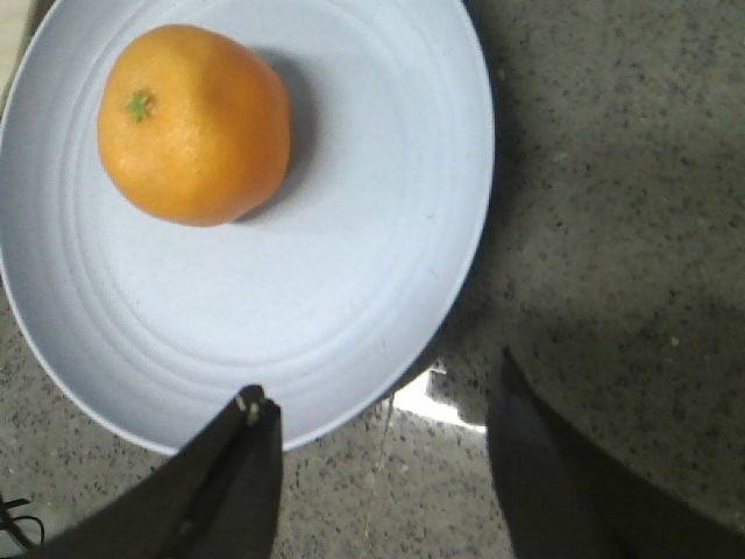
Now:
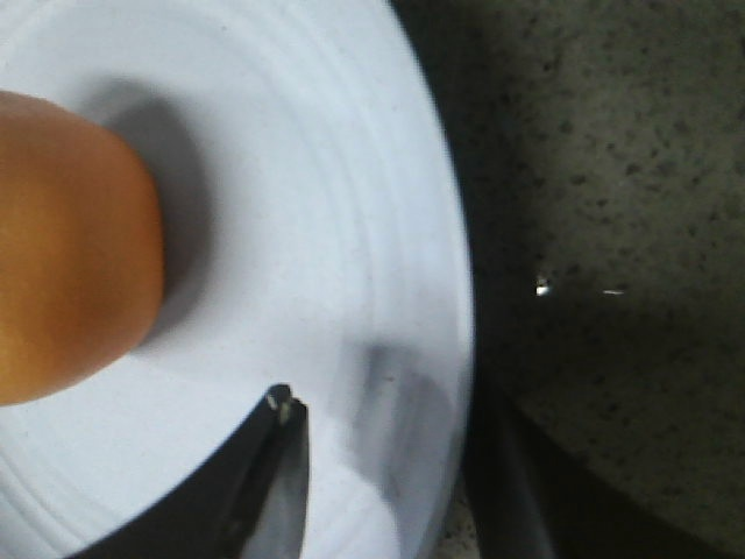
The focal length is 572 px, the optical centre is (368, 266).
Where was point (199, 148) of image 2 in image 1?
[311, 89]
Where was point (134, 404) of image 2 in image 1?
[244, 259]
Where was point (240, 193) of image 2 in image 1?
[337, 113]
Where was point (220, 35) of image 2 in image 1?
[335, 22]
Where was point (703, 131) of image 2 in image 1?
[598, 70]
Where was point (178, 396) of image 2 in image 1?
[280, 248]
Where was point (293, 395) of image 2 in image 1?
on the gripper
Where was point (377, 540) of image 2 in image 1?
[428, 287]
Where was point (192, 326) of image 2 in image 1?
[295, 200]
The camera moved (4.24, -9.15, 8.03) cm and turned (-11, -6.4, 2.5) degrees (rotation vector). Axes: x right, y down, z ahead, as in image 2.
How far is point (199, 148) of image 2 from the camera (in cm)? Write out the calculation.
Same point in image 1: (311, 89)
Lens distortion: small
With the camera's turn undone = (311, 89) rotated by (11, 6.4, -2.5) degrees = (362, -38)
Disparity in y = -38 - 148 = -186 px
Pixels from centre = -38 - 266 = -304 px
Depth = (focal length * move down - pixels from centre * move ahead) / disparity = (572 * (-9.15) - (-304) * 8.03) / (-186) = (-5233.8 - (-2441.12)) / (-186) = -2792.68 / (-186) = 15.0 cm
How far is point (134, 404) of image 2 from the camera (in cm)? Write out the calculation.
Same point in image 1: (244, 259)
Lens distortion: small
With the camera's turn undone = (244, 259) rotated by (11, 6.4, -2.5) degrees = (305, 153)
Disparity in y = 153 - 404 = -251 px
Pixels from centre = 153 - 266 = -113 px
Depth = (focal length * move down - pixels from centre * move ahead) / disparity = (572 * (-9.15) - (-113) * 8.03) / (-251) = (-5233.8 - (-907.39)) / (-251) = -4326.41 / (-251) = 17.2 cm
